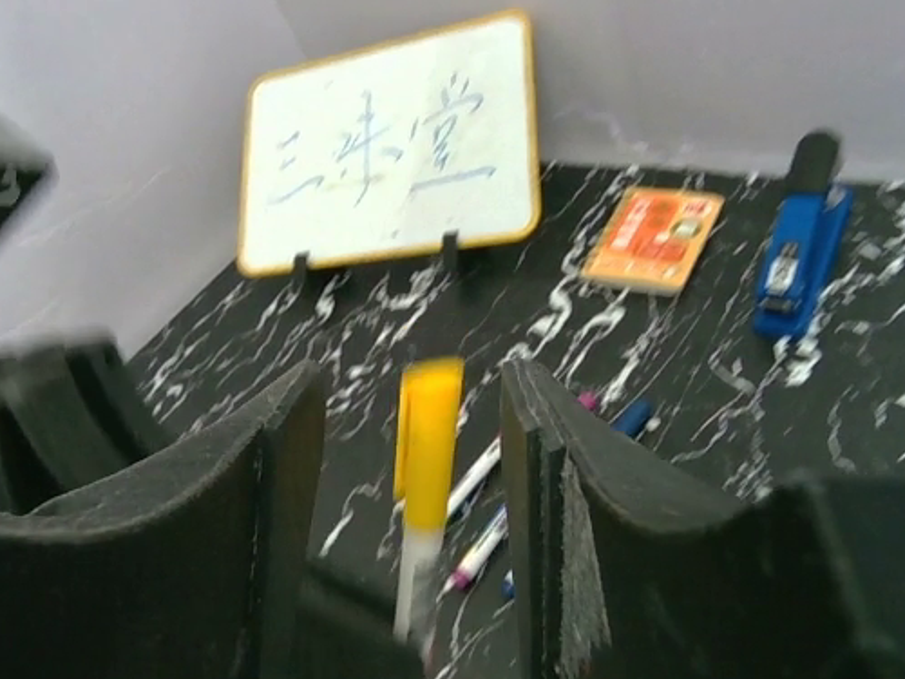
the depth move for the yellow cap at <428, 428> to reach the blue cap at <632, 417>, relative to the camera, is farther
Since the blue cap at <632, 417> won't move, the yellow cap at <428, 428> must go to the right in the image to meet it.
